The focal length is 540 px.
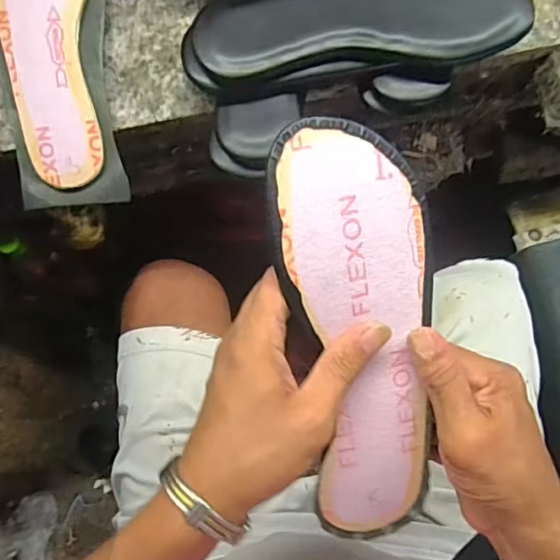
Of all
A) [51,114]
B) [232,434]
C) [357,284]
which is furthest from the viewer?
[51,114]

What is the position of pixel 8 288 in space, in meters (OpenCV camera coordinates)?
(-0.528, 0.021, 1.059)

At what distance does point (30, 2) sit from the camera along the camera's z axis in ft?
1.510

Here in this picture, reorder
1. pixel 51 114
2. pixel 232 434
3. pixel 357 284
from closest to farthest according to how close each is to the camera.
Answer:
1. pixel 232 434
2. pixel 357 284
3. pixel 51 114

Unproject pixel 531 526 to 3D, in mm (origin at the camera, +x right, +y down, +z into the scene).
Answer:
(139, 137, 288)

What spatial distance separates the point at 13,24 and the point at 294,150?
310mm

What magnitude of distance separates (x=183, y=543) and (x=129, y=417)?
0.868 ft

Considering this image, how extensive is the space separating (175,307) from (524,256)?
0.401 m

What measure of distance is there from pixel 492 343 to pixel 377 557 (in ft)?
0.725

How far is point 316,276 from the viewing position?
11.96 inches

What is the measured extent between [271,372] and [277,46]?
26.1cm

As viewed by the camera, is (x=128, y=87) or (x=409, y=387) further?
(x=128, y=87)

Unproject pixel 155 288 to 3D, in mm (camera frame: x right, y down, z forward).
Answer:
(-124, 11, 544)

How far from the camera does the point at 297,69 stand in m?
0.436

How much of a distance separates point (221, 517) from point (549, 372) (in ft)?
1.580

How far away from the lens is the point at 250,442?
27.2cm

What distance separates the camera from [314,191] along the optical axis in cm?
29.7

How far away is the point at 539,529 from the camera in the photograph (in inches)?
11.29

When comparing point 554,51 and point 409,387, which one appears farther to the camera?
point 554,51

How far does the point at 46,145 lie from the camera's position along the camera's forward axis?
1.488ft

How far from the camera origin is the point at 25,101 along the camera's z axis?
1.498 feet

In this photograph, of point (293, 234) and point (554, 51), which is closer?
point (293, 234)

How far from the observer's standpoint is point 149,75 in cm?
47.6
